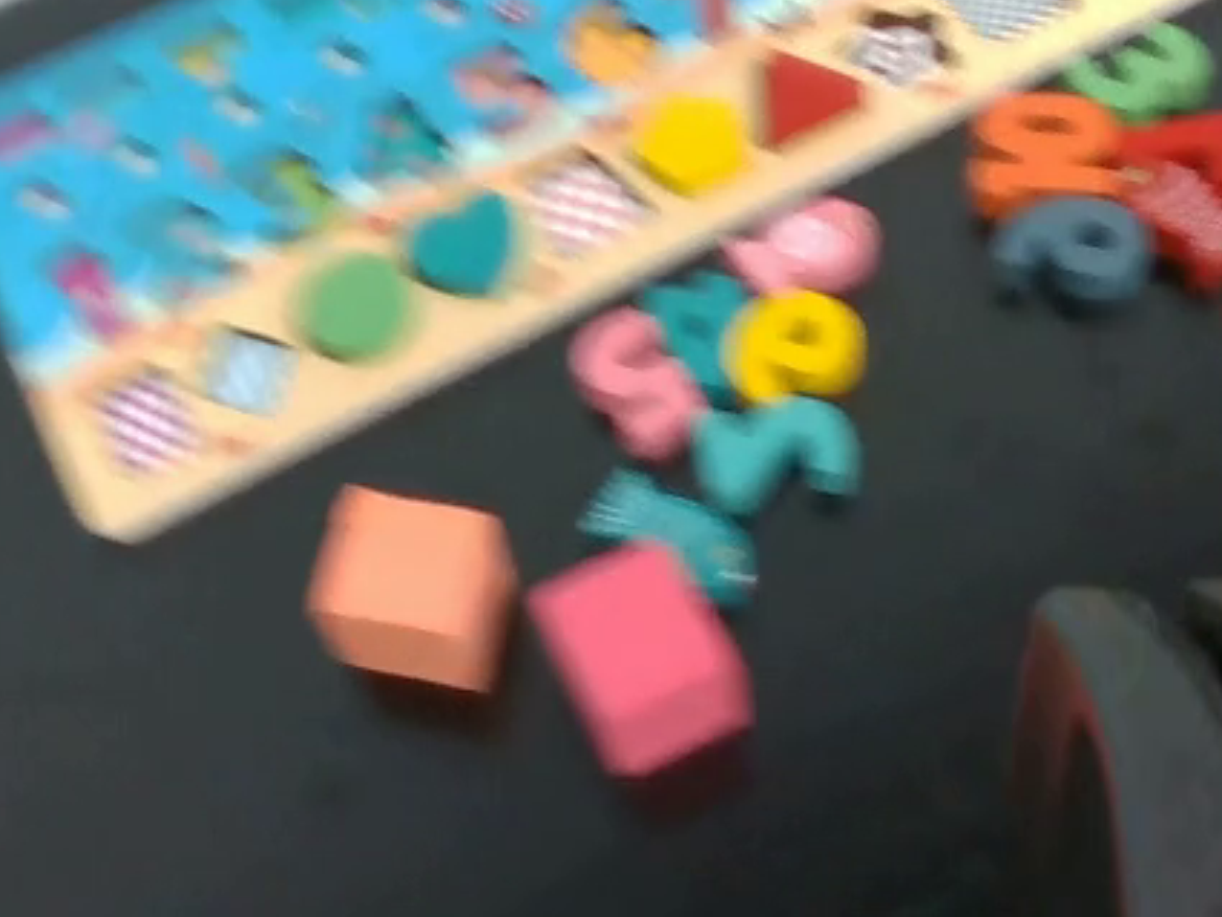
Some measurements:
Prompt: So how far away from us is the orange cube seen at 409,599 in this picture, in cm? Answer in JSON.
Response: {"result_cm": 43.3}

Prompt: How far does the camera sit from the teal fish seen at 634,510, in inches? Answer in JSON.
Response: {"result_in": 18.2}

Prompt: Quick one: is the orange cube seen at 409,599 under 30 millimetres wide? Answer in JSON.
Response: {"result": false}

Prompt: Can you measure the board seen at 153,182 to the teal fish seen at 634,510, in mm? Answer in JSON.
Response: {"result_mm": 199}

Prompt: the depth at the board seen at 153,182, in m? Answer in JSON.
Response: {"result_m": 0.561}

